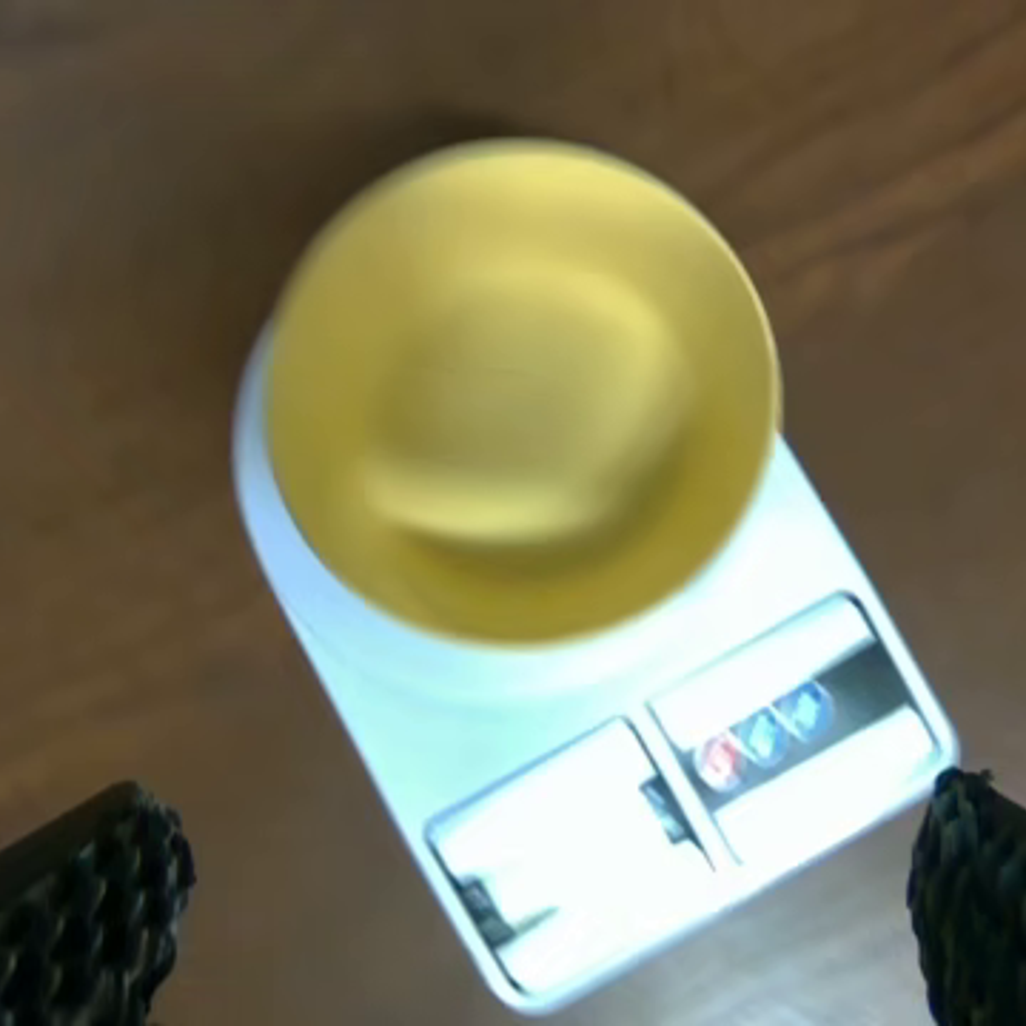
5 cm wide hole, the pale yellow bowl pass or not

No

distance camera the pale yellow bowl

25.0 cm

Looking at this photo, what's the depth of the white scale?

26.3 cm

